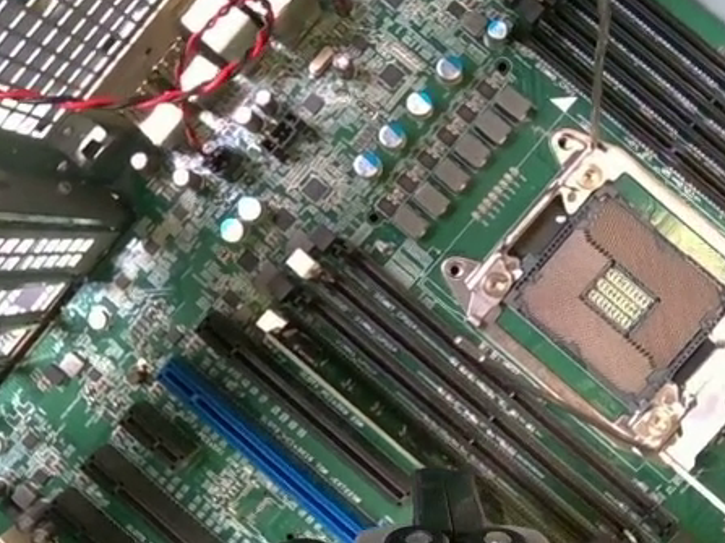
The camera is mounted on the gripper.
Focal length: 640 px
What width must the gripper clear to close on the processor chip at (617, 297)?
58 millimeters
